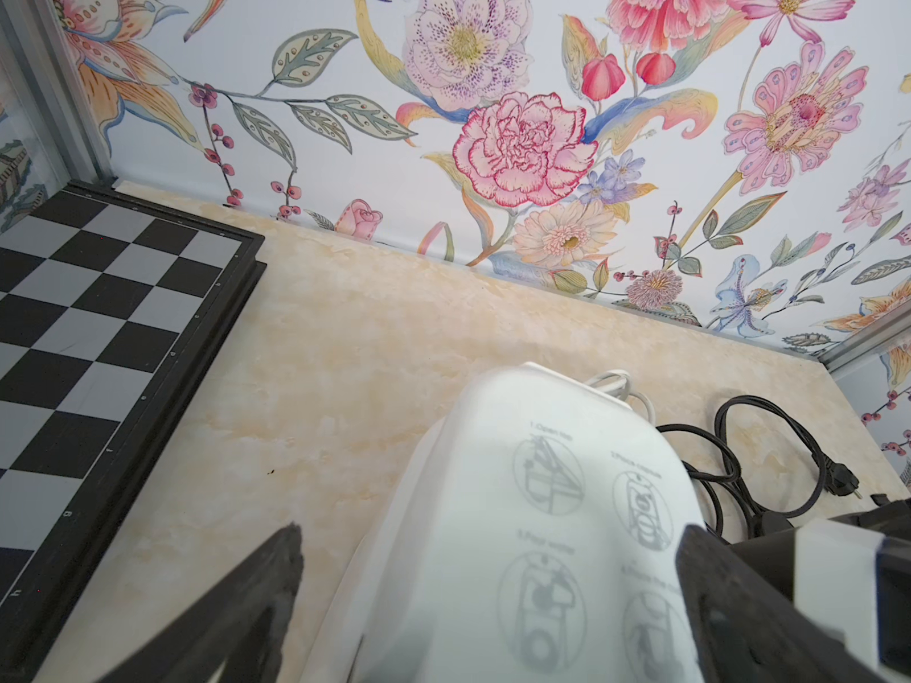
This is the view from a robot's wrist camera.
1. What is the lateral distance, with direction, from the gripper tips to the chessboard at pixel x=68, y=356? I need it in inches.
11.2 in to the left.
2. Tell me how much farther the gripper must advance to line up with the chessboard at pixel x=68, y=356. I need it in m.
Still 0.161 m.
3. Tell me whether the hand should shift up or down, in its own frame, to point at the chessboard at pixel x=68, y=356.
The gripper should go down.
